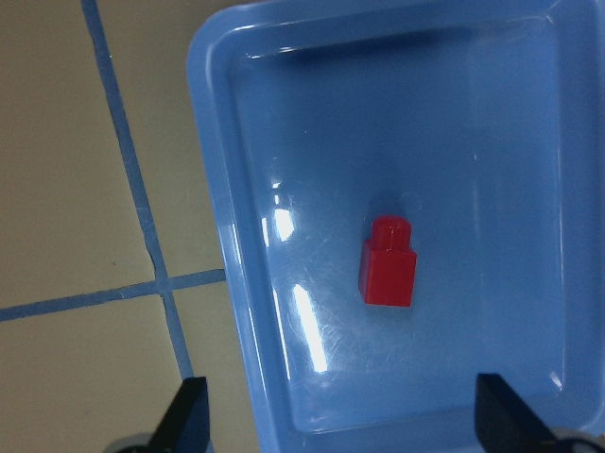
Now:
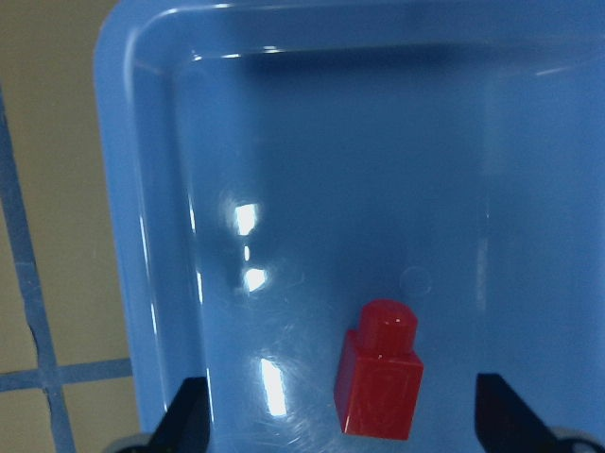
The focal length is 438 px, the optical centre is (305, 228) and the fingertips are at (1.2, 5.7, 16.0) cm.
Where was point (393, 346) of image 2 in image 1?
[395, 243]
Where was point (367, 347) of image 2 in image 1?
[377, 246]
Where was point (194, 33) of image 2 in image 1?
[247, 42]
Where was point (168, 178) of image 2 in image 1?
[235, 144]
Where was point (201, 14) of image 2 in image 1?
[254, 29]
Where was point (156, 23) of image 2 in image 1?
[224, 38]
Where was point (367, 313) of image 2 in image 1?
[376, 224]
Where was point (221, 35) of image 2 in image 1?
[265, 41]
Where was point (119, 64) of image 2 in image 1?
[203, 68]
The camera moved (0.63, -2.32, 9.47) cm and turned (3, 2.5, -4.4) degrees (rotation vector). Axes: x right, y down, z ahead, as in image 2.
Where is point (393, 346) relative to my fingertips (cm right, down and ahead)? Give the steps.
Same point in image 1: (395, 243)
Lens distortion: small
With the camera's turn undone = (395, 243) rotated by (-3, -2.5, 4.4) degrees = (373, 272)
Shift in y = 272 - 346 = -74 px
Pixels from centre = 272 - 228 = 44 px
Depth = (focal length × move down - pixels from centre × move ahead) / shift = (438 × (-2.32) - 44 × 9.47) / (-74) = (-1016.16 - 416.68) / (-74) = -1432.84 / (-74) = 19.4 cm
Right of the camera = (x - centre x) × depth / focal length = (393 - 305) × 19.4 / 438 = 3.9 cm
Down from the camera = (y - centre y) × depth / focal length = (346 - 228) × 19.4 / 438 = 5.2 cm
Offset = (right, down, depth) - fingertips = (3.9, 5.2, 19.4) - (1.2, 5.7, 16.0) = (2.7, -0.5, 3.4) cm
Is that point where the fingertips would close? no
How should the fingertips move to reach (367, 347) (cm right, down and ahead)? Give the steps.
Same point in image 1: (377, 246)
Lens distortion: small
With the camera's turn undone = (377, 246) rotated by (-3, -2.5, 4.4) degrees = (355, 274)
Shift in y = 274 - 347 = -73 px
Pixels from centre = 274 - 228 = 46 px
Depth = (focal length × move down - pixels from centre × move ahead) / shift = (438 × (-2.32) - 46 × 9.47) / (-73) = (-1016.16 - 435.62) / (-73) = -1451.78 / (-73) = 19.9 cm
Right of the camera = (x - centre x) × depth / focal length = (367 - 305) × 19.9 / 438 = 2.8 cm
Down from the camera = (y - centre y) × depth / focal length = (347 - 228) × 19.9 / 438 = 5.4 cm
Offset = (right, down, depth) - fingertips = (2.8, 5.4, 19.9) - (1.2, 5.7, 16.0) = (1.6, -0.3, 3.9) cm
Is that point where the fingertips would close? no
